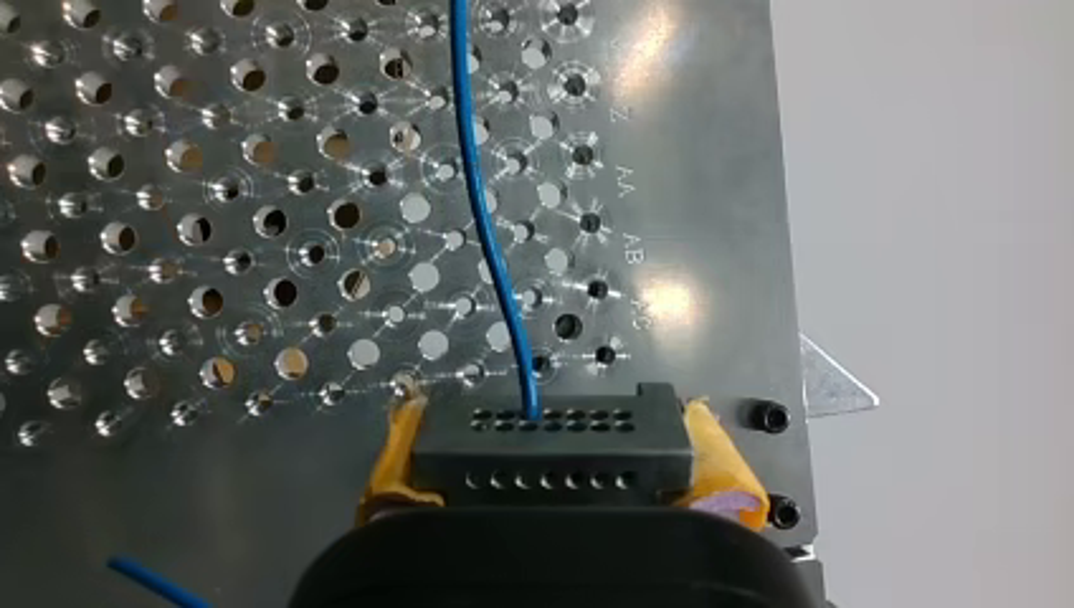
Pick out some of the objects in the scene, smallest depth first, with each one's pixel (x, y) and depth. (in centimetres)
1. perforated metal plate: [231, 231]; 21.2 cm
2. black screw: [768, 416]; 23.4 cm
3. black screw: [783, 513]; 23.9 cm

